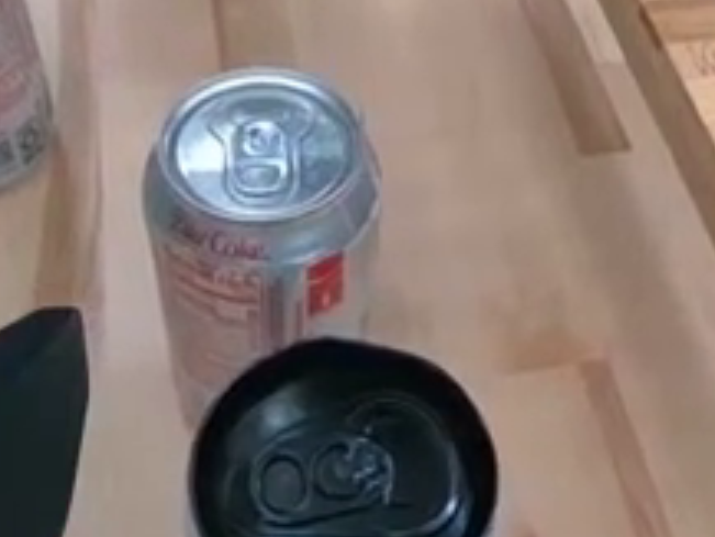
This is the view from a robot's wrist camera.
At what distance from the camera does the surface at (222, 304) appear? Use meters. 0.289 m
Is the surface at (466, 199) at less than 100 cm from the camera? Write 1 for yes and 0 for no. 1
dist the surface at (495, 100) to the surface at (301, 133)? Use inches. 7.8 in
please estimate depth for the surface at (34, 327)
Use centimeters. 10.1 cm
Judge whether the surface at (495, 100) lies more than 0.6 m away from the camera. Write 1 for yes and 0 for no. 0
